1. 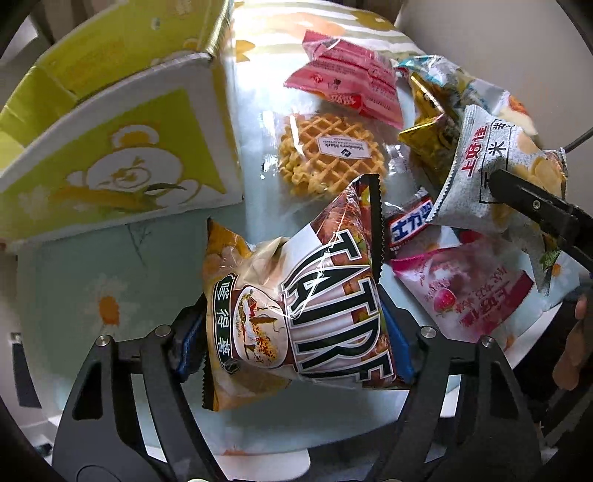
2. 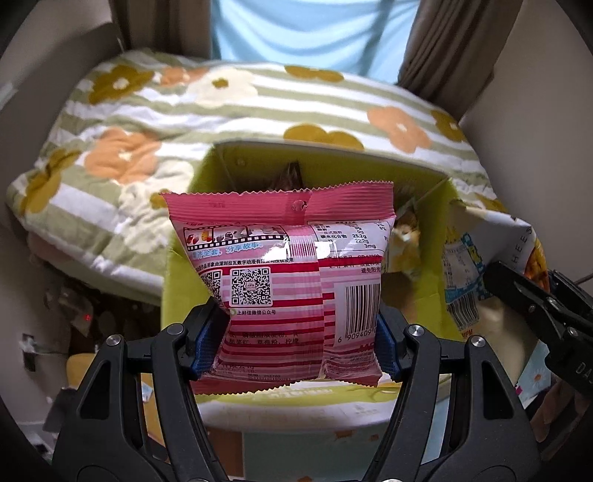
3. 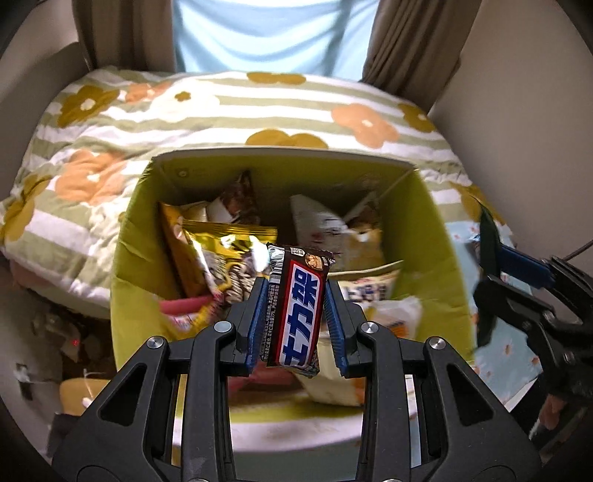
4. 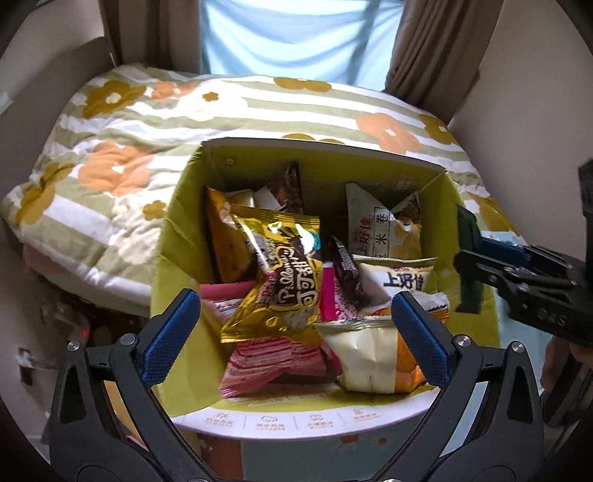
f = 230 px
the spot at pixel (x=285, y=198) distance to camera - 234 mm.
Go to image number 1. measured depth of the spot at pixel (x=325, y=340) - 68 mm.
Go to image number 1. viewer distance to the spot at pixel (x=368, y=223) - 91 mm.
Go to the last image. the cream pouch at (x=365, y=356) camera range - 156 mm.
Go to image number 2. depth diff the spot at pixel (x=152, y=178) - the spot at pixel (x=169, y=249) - 387 mm.
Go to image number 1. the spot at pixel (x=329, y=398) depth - 119 mm.
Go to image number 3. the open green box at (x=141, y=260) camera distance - 180 mm.
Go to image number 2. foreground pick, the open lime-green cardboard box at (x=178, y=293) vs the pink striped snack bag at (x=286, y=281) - The pink striped snack bag.
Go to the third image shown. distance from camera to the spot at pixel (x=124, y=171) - 555 mm.
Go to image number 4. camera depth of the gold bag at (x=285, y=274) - 166 mm.
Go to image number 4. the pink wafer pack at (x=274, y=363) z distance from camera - 185 mm.
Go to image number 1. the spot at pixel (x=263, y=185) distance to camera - 167 mm.
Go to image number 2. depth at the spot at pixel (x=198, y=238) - 87 mm.
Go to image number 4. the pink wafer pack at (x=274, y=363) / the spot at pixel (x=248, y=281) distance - 87 mm.
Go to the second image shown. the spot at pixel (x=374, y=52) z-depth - 1072 mm.
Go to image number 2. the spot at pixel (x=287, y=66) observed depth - 908 mm.
